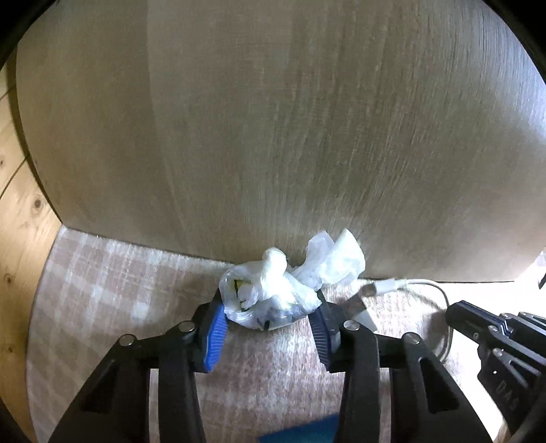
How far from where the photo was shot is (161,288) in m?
0.106

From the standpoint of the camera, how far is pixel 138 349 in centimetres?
5.9

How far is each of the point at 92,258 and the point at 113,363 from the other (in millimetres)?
98

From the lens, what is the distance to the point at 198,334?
0.240 feet

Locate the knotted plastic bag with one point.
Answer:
(270,293)

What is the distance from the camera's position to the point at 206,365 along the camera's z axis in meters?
0.063

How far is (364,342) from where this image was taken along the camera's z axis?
0.062 m

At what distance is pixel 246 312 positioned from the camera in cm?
9.2

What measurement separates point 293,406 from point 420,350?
0.218 ft

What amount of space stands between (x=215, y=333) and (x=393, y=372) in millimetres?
74

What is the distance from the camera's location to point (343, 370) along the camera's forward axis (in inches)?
2.47

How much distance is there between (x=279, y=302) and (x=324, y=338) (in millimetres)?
26

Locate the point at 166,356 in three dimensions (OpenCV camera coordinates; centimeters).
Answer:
(-3.5, 4.4, 5.6)

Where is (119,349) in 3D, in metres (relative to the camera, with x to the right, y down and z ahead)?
(-0.057, 0.047, 0.055)

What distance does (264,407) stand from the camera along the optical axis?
0.250 feet
